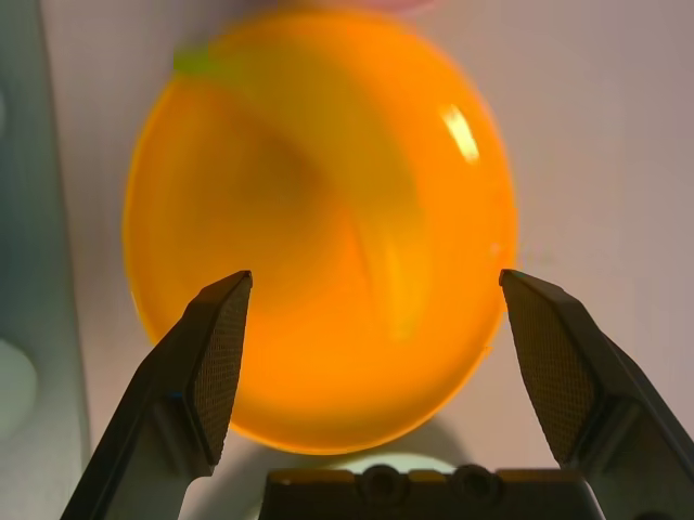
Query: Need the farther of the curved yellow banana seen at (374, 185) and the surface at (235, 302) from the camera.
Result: curved yellow banana seen at (374, 185)
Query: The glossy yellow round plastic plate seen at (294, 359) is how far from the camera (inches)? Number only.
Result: 8
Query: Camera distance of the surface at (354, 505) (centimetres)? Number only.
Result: 6
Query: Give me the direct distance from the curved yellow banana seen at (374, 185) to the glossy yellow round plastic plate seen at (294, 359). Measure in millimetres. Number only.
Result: 95
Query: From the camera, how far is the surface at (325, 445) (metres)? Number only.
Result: 0.20
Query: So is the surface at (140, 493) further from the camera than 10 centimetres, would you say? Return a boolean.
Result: false
